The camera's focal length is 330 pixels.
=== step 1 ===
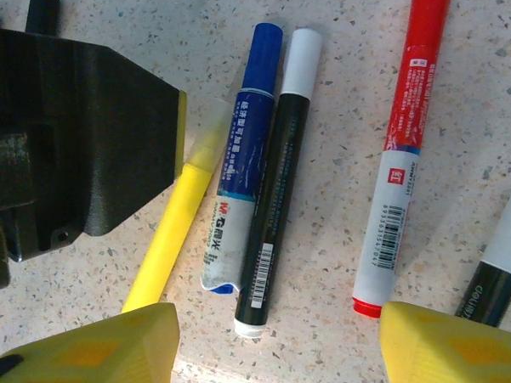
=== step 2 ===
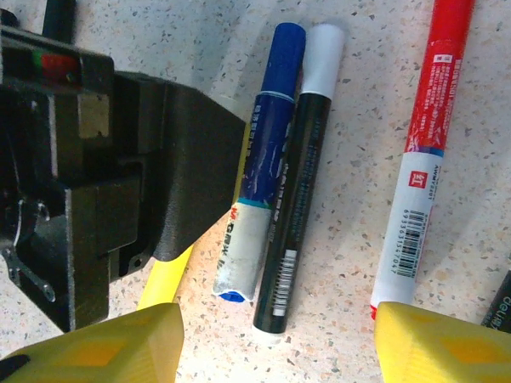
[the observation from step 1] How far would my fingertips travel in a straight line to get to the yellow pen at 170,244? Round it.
I'd put it at 9 cm.
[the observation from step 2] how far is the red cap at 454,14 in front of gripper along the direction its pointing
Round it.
About 8 cm, forward only.
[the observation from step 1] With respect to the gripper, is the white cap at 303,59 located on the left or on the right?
The answer is right.
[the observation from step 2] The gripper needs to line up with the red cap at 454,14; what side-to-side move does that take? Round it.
Roughly 7 cm to the right for the red cap at 454,14.
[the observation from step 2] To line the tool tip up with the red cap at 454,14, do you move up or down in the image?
It's up.
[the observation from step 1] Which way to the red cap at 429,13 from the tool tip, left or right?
My answer: right.
